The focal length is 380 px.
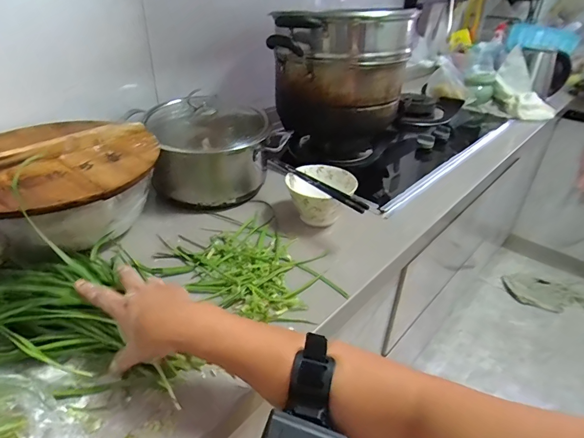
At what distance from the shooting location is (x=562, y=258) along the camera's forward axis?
180.8 cm

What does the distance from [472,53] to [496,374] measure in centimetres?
127.5

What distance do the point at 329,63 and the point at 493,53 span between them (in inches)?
43.95

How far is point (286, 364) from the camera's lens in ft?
1.13

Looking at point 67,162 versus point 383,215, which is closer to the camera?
point 67,162

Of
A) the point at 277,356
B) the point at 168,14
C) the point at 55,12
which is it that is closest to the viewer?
the point at 277,356

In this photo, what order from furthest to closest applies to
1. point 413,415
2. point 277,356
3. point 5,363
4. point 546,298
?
1. point 546,298
2. point 5,363
3. point 277,356
4. point 413,415

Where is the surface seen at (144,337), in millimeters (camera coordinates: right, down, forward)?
(-139, 112, 363)

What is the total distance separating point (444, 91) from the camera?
1.32 meters

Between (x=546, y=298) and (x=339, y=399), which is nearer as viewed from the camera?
(x=339, y=399)

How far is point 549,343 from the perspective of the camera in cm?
149.2

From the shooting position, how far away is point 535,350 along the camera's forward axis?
1465 millimetres

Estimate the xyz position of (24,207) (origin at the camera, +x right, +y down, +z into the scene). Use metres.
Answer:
(-0.318, -0.014, 0.458)

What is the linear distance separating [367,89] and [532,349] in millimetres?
1292

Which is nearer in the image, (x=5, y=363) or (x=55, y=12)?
(x=5, y=363)

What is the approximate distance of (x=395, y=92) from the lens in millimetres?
843

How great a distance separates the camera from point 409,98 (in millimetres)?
1185

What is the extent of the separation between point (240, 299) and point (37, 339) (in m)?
0.24

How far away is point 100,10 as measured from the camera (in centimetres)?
67.7

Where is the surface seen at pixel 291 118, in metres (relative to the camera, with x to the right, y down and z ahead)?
(-0.002, -0.241, 0.919)

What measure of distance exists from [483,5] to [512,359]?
1453mm

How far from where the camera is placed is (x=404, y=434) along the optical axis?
31.8cm

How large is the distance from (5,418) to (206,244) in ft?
1.14
